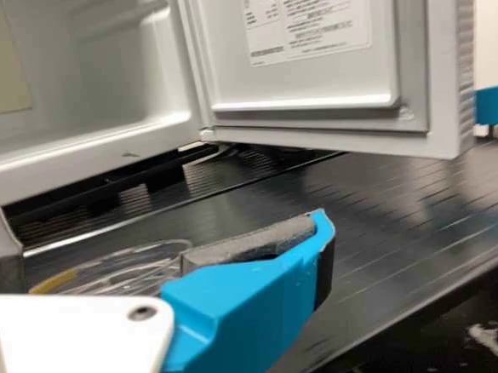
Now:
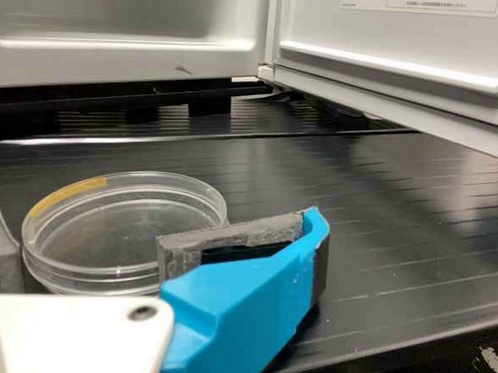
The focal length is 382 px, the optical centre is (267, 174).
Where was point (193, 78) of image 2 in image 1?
[142, 159]
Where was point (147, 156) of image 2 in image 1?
[115, 242]
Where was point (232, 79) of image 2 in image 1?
[179, 149]
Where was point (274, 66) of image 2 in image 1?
[214, 128]
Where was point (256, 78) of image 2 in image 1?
[201, 142]
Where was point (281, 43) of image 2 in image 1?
[213, 107]
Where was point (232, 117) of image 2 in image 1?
[189, 182]
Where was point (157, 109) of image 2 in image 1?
[116, 196]
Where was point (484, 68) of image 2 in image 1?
[376, 88]
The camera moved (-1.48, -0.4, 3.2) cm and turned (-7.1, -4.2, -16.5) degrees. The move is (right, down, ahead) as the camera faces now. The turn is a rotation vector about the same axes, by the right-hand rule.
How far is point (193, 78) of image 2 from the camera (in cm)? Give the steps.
Match in image 1: (142, 159)
Lens distortion: small
Corrected for the turn = (142, 159) rotated by (7.1, 4.2, 16.5) degrees = (186, 81)
Parallax in x = 186 - 193 = -7 px, too small to triangulate
Estimated depth ~ 45.6 cm
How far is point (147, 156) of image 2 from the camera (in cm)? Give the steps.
Match in image 1: (115, 242)
Lens distortion: small
Corrected for the turn = (115, 242) rotated by (7.1, 4.2, 16.5) degrees = (141, 153)
Parallax in x = 141 - 147 = -6 px, too small to triangulate
Estimated depth ~ 32.0 cm
